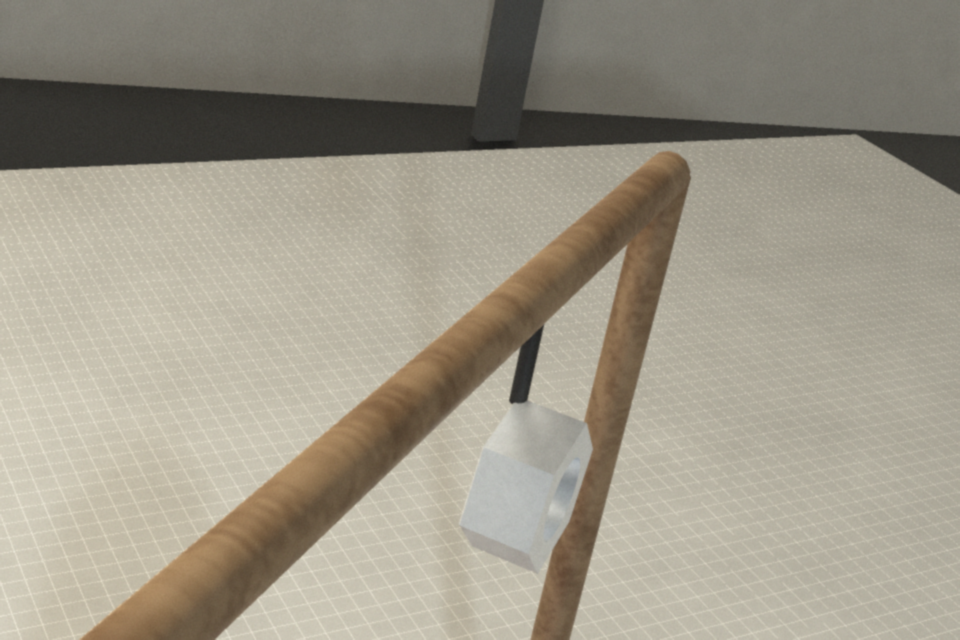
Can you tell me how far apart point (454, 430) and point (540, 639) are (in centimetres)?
26.2

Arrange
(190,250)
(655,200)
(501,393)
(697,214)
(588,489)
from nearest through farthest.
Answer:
1. (655,200)
2. (588,489)
3. (501,393)
4. (190,250)
5. (697,214)

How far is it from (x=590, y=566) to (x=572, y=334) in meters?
0.188

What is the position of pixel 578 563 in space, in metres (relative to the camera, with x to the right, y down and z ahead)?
(0.024, 0.060, 0.347)

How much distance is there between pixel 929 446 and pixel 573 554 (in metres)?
0.384

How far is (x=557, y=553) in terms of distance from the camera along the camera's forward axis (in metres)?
0.348

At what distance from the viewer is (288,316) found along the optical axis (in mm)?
681

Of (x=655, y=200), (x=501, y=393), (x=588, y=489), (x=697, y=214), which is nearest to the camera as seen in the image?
(x=655, y=200)

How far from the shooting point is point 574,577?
0.349 m

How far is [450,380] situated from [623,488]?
40.6 centimetres

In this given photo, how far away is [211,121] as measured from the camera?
2861 millimetres

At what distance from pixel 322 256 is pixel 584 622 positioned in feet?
0.960

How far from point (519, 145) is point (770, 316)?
2300 millimetres

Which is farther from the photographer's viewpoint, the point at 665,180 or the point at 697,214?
the point at 697,214

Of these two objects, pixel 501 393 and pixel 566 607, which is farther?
pixel 501 393

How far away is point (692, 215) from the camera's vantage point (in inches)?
34.71

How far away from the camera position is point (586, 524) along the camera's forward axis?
13.43 inches

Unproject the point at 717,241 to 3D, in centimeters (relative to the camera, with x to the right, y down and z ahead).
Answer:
(14.3, -4.7, 85.2)

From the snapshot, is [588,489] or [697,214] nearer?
[588,489]

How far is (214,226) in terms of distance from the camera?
2.470 ft

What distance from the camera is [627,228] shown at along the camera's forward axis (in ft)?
0.878

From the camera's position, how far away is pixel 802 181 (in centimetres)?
96.9

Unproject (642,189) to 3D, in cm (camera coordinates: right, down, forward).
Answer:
(3.2, -2.6, 28.0)
